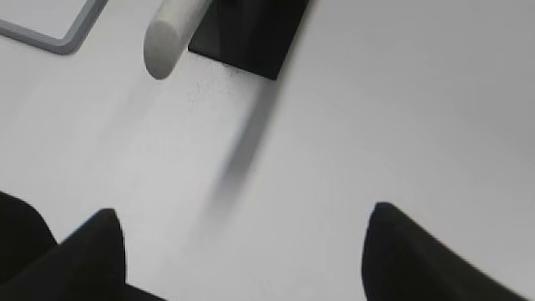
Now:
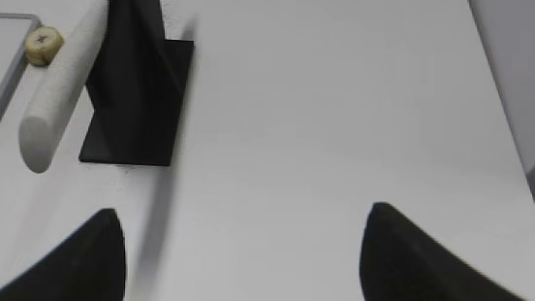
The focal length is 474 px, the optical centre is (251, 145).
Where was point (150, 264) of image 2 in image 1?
[235, 177]
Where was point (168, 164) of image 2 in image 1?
[274, 78]
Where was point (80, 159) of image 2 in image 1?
[189, 48]
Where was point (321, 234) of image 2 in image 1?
[414, 198]
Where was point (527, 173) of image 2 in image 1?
out of view
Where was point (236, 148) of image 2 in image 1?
[349, 78]
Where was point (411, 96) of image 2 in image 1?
out of view
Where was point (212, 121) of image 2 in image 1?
[332, 41]
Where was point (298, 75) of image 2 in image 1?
[443, 9]
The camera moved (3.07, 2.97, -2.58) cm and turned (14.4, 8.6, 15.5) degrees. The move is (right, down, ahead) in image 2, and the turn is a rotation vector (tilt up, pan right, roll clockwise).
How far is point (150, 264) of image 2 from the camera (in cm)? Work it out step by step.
Same point in image 1: (235, 177)
Lens distortion: small
Without the rotation = (235, 177) rotated by (-14.4, -8.6, -15.5) degrees = (187, 315)
Shift in y = 315 - 264 = 51 px
Pixels from centre = 315 - 145 = 170 px
Depth = (focal length × move down - pixels from centre × move ahead) / shift = (474 × 2.97 - 170 × (-2.58)) / 51 = (1407.78 - (-438.6)) / 51 = 1846.38 / 51 = 36.2 cm
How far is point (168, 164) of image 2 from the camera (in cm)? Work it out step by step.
Same point in image 1: (274, 78)
Lens distortion: small
Without the rotation = (274, 78) rotated by (-14.4, -8.6, -15.5) degrees = (201, 202)
Shift in y = 202 - 164 = 38 px
Pixels from centre = 202 - 145 = 57 px
Depth = (focal length × move down - pixels from centre × move ahead) / shift = (474 × 2.97 - 57 × (-2.58)) / 38 = (1407.78 - (-147.06)) / 38 = 1554.84 / 38 = 40.9 cm
